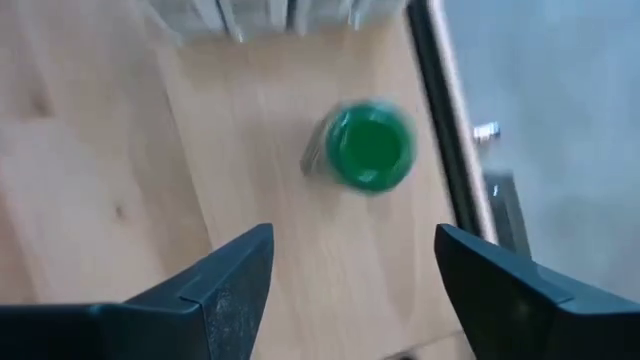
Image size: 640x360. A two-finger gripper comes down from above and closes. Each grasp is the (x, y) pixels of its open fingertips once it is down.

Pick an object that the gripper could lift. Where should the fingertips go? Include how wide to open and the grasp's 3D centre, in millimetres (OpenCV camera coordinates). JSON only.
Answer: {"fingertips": [[345, 92], [364, 209]], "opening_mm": 66, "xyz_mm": [16, -17, 181]}

